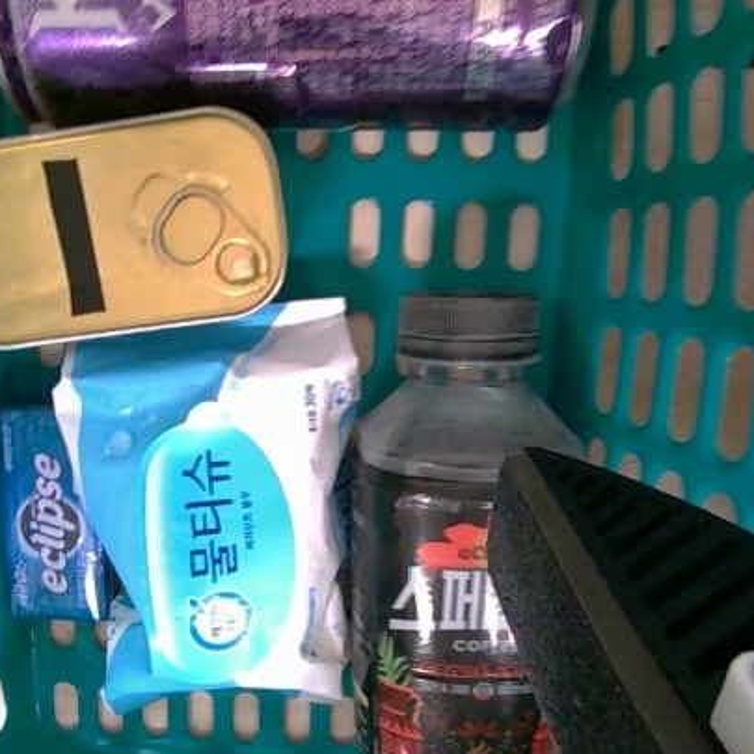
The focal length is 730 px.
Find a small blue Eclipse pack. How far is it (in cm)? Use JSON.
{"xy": [51, 512], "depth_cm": 24.8}
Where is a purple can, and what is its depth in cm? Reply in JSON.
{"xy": [289, 41], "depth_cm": 18.5}
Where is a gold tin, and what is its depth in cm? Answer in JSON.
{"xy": [103, 229], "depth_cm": 20.4}
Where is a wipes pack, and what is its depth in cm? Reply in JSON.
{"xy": [224, 529], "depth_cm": 21.1}
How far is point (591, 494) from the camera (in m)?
0.101
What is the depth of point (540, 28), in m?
0.181
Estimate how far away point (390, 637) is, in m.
0.208
